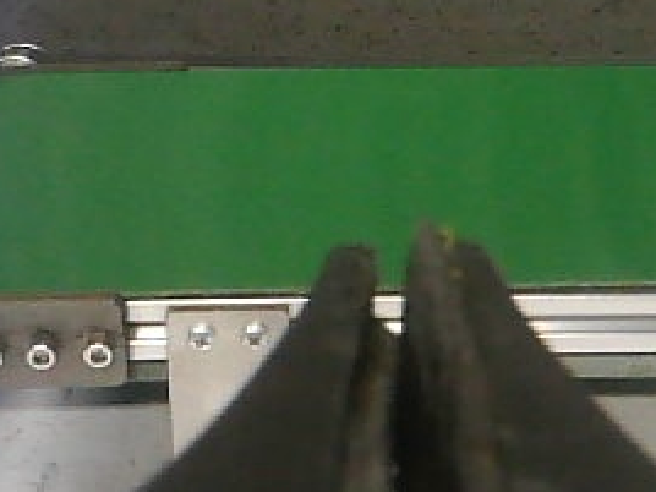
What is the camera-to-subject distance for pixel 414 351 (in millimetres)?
115

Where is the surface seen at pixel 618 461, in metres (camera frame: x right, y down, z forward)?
(0.019, 0.014, 0.080)

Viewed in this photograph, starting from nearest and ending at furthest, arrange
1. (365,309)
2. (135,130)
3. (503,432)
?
1. (503,432)
2. (365,309)
3. (135,130)

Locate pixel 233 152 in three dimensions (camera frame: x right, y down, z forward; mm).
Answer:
(-32, -31, 411)

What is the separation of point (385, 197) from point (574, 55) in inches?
6.68

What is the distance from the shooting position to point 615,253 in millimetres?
354

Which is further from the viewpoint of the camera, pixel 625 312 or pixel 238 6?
pixel 238 6

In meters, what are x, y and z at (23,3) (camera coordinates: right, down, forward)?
(-0.128, -0.102, 0.506)

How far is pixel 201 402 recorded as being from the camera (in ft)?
1.156

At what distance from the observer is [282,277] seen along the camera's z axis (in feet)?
1.144

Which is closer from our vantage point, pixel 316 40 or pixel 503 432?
pixel 503 432

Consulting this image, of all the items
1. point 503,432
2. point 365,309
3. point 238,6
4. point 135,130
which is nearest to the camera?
point 503,432

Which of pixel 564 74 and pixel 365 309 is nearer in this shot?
pixel 365 309

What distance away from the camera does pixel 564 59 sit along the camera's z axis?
0.516m

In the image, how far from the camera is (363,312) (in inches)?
4.25

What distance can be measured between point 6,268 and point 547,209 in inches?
6.37

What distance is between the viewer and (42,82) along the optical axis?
46.0 cm

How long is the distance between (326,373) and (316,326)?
0.035 feet

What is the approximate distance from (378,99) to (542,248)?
11.2 centimetres

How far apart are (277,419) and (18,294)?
0.267 metres

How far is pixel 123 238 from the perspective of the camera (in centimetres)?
36.7

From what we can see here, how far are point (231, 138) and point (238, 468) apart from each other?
0.346m

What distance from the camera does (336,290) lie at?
113mm
